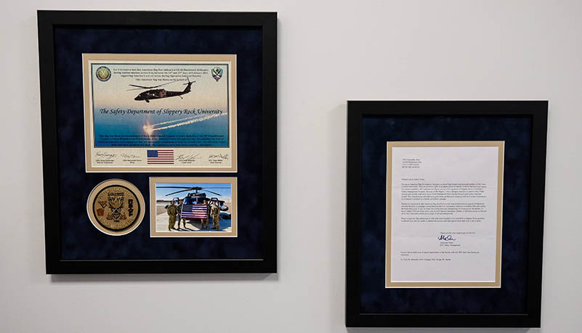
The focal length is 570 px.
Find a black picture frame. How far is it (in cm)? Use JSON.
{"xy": [52, 134], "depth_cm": 111.6}
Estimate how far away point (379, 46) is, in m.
1.133
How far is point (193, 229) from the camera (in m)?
1.148
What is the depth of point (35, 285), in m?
1.158
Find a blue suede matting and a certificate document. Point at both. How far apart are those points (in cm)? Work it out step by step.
Blue suede matting: at (83, 181), depth ≈ 113.4 cm
Certificate document: at (160, 113), depth ≈ 112.5 cm
Difference across the image ≈ 20.5 cm
Depth difference = 113.4 − 112.5 = 0.9 cm
Total distance = √(difference across the image² + depth difference²) = √(20.5² + 0.9²) = 20.5 cm
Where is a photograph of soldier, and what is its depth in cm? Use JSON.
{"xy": [192, 207], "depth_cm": 113.9}
